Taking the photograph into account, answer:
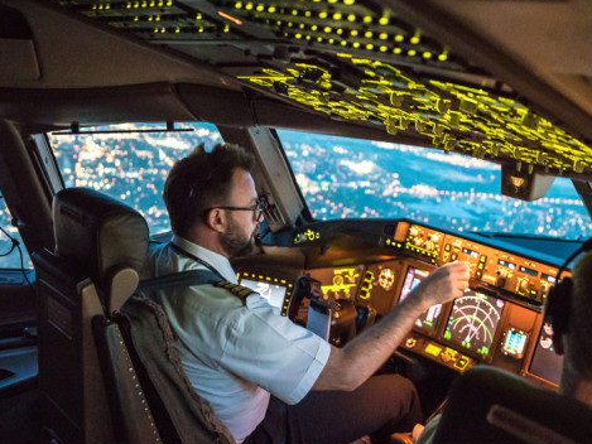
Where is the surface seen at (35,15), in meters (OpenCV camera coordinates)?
(-0.99, -0.79, 2.20)

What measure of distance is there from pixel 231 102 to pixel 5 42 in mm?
1008

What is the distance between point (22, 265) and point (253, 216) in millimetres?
2416

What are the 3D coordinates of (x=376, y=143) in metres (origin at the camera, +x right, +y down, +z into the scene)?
(0.40, -0.38, 2.60)

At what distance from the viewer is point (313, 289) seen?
2593 millimetres

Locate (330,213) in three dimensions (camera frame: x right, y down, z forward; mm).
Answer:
(225, -52, 3445)

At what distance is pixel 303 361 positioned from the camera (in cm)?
159

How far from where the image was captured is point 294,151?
347cm

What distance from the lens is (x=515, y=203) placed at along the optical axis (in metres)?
2.44

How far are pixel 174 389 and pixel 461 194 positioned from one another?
1.74 metres

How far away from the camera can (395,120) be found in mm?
1858

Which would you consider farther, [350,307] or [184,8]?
[350,307]

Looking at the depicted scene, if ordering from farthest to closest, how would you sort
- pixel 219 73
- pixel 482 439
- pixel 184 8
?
pixel 219 73, pixel 184 8, pixel 482 439

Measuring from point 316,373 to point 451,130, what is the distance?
0.94m

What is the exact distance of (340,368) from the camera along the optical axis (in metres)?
1.63

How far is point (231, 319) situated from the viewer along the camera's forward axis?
1.59 m

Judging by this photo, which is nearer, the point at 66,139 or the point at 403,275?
the point at 403,275

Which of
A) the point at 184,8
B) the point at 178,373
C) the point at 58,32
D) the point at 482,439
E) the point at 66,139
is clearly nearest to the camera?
the point at 482,439

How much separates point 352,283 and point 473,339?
739 mm

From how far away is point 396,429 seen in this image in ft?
7.66

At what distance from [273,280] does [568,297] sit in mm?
2142

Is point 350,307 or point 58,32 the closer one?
point 58,32

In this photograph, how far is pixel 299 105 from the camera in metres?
2.31
